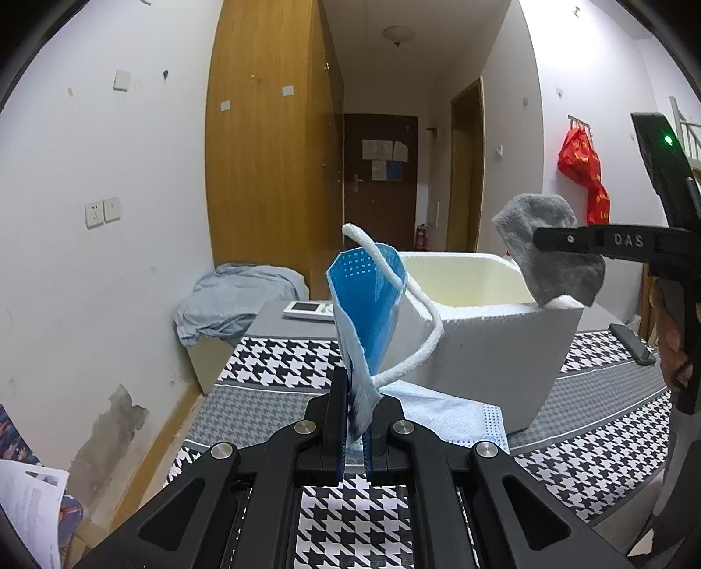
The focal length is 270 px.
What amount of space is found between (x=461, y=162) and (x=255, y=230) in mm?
2229

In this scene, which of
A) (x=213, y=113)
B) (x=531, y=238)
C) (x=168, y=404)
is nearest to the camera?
(x=531, y=238)

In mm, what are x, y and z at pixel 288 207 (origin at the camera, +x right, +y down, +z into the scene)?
(-340, -513, 1327)

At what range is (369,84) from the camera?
114.56 inches

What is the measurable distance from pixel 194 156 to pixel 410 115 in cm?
324.4

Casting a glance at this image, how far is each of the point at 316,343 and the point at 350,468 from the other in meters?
0.23

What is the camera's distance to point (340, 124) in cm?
291.0

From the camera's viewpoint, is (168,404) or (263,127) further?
(263,127)

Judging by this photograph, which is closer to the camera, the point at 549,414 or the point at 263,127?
the point at 549,414

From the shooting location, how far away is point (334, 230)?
8.938ft

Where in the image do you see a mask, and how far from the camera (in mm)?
[368, 306], 104 mm

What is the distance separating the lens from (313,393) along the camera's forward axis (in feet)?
1.08

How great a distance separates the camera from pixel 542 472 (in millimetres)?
193

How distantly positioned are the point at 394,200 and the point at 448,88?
6.059 feet

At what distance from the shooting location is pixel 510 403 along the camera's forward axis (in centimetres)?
21.9

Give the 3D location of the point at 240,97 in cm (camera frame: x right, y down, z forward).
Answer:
(-60.6, -112.3, 104.2)

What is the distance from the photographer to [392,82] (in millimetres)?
2843

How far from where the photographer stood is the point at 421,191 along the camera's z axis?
11.805 ft
